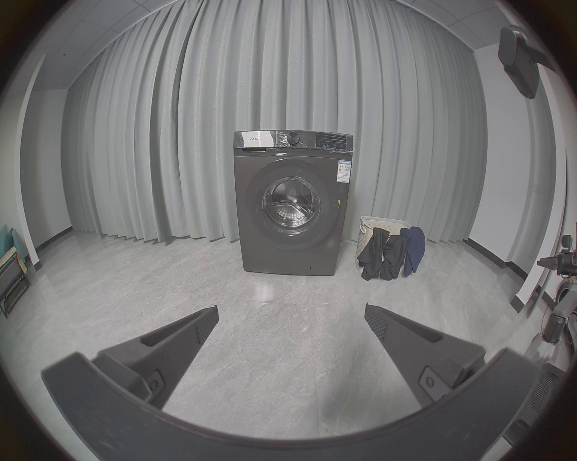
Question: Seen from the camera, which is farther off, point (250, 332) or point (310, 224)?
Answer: Point (310, 224).

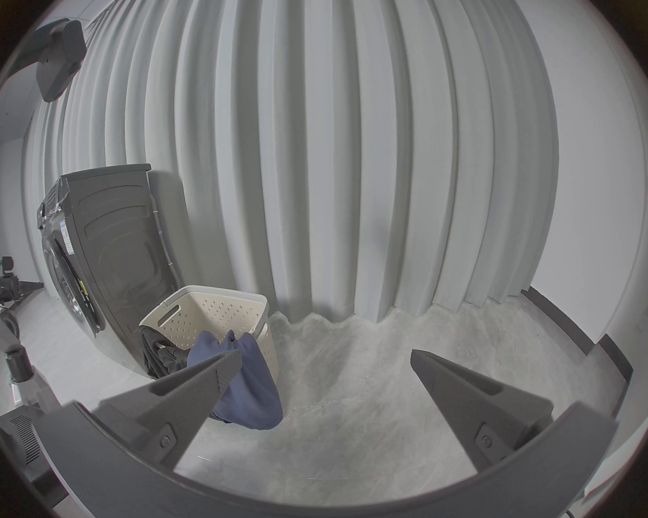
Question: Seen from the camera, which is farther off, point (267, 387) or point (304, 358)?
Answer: Point (304, 358).

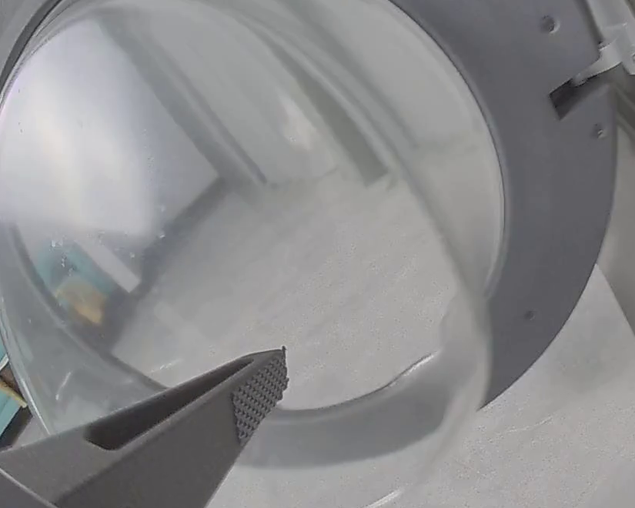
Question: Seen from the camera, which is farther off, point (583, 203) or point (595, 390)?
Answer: Point (595, 390).

